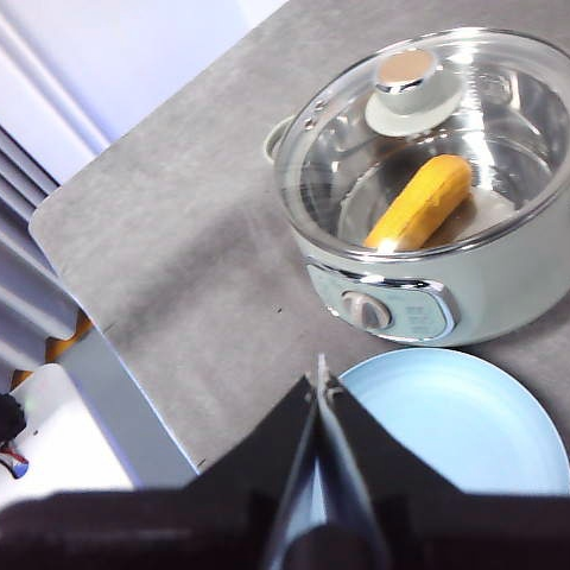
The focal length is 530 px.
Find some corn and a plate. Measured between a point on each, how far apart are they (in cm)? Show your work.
Corn: pixel (441, 184), depth: about 43.8 cm
Plate: pixel (448, 404), depth: about 41.4 cm
Difference across the image: about 17.4 cm
Depth difference = 43.8 - 41.4 = 2.4 cm
Straight-line distance = sqrt(difference across the image^2 + depth difference^2) = sqrt(17.4^2 + 2.4^2) = 17.6 cm
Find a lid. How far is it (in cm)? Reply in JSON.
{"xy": [495, 97], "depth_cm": 45.3}
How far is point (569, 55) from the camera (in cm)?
38.8
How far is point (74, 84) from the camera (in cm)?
138.7
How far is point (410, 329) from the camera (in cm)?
39.9
